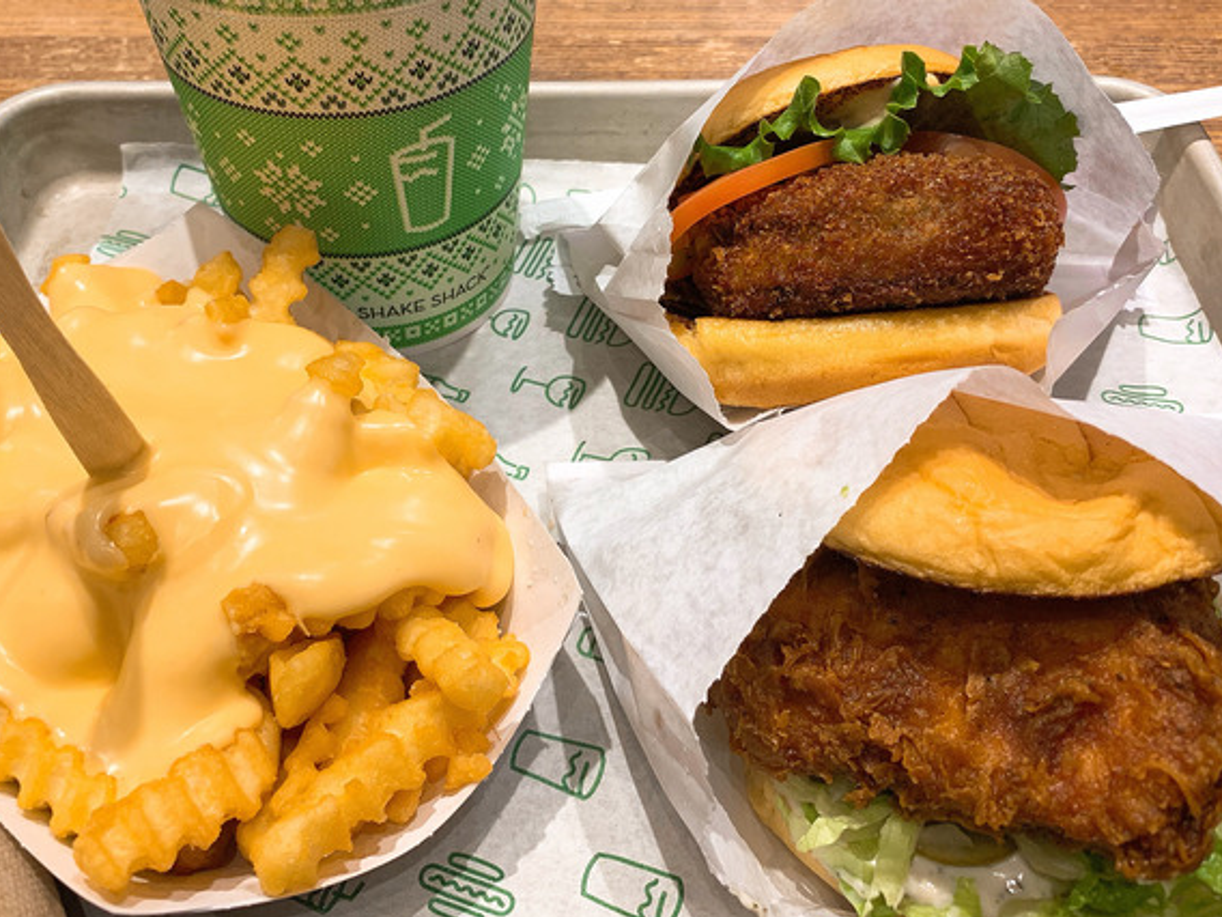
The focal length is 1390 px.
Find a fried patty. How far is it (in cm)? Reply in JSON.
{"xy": [1003, 707], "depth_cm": 28.5}
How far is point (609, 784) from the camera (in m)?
0.325
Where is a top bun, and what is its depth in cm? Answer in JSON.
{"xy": [1035, 511], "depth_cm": 28.2}
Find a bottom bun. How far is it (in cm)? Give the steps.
Pixel: (859, 347)
Edge pixels: (687, 351), (1053, 326)
Apparent size = sqrt((1053 - 687)^2 + (351 - 326)^2) = 367 px
Actual size: about 9.4 cm
Distance from the camera = focal length * actual size / apparent size = 1390 * 9.4 / 367 = 35.6 cm
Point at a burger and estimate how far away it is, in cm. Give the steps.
Pixel: (868, 224)
Edge pixels: (665, 311), (1074, 130)
Apparent size = sqrt((1074 - 665)^2 + (311 - 130)^2) = 447 px
Actual size: about 11.6 cm
Distance from the camera = focal length * actual size / apparent size = 1390 * 11.6 / 447 = 36.1 cm
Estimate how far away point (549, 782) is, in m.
0.325
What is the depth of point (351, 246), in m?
0.359
